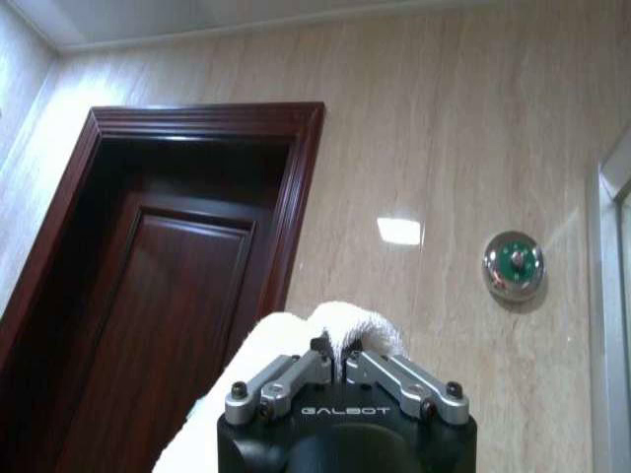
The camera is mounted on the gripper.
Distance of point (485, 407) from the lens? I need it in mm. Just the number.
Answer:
492
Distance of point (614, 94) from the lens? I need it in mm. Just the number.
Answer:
576
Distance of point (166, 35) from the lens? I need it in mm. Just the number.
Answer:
1055
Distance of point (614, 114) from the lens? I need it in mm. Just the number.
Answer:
566
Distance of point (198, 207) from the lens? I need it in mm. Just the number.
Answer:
940
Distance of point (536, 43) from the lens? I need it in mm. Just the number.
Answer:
650
